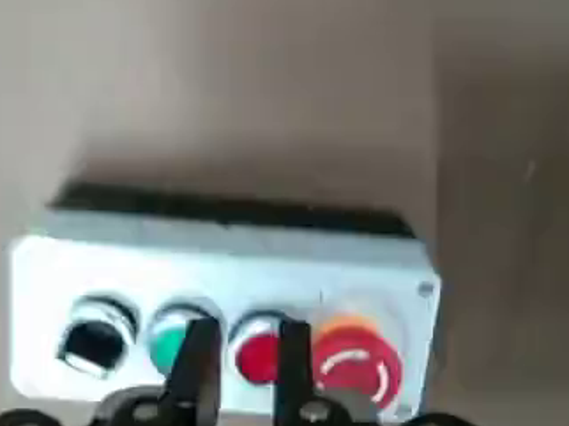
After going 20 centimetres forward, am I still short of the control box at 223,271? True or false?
false

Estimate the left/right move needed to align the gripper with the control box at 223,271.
left 1.9 centimetres

